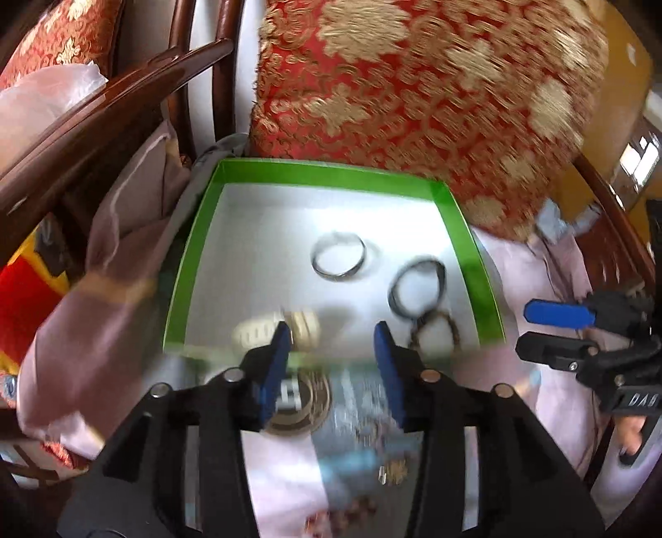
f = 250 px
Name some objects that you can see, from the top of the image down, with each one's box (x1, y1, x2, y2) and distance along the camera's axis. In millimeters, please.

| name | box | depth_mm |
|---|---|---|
| green and white box | [164, 159, 504, 366] | 292 |
| black ring | [311, 232, 367, 282] | 297 |
| black ring | [388, 257, 446, 322] | 276 |
| brown bracelet | [408, 309, 461, 351] | 255 |
| beige plastic object | [232, 310, 320, 356] | 179 |

